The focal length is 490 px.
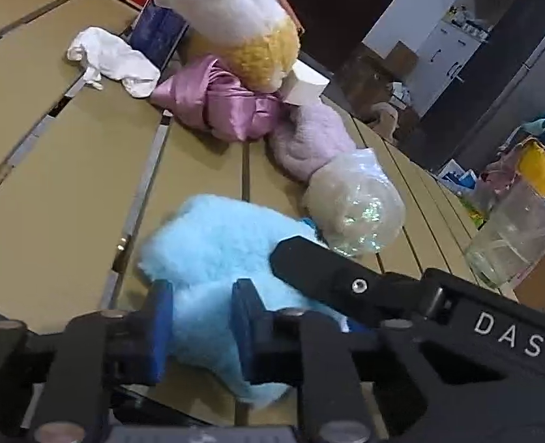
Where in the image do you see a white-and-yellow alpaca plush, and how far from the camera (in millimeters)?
(231, 4), 277 millimeters

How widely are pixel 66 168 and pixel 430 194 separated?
1.729 ft

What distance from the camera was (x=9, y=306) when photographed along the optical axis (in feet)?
0.45

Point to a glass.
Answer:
(508, 232)

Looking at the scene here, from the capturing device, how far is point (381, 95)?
10.890 feet

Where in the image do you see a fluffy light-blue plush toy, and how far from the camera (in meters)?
(208,245), 0.181 meters

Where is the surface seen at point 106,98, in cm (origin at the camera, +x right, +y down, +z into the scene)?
(-9.9, -7.3, 27.3)

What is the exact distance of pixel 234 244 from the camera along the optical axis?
18.5cm

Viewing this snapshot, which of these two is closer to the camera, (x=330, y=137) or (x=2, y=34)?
(x=2, y=34)

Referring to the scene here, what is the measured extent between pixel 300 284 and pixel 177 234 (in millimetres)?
50

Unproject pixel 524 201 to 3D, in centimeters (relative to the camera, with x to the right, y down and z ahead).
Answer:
(27.7, -1.5, 48.0)

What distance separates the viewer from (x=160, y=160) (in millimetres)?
263

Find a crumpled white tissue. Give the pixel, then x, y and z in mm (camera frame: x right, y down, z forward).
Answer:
(114, 61), at (-102, -104, 291)

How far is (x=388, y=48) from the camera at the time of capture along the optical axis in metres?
4.00

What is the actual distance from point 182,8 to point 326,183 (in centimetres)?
14.3

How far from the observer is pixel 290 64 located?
12.92 inches

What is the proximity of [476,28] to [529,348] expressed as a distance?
3.83 metres

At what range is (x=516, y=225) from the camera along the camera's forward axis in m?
0.49

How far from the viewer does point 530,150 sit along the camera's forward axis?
2.18 m

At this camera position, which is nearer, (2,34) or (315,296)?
(315,296)

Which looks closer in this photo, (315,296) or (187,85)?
(315,296)

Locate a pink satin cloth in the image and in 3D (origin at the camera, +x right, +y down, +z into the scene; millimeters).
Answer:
(221, 102), at (-30, -73, 290)
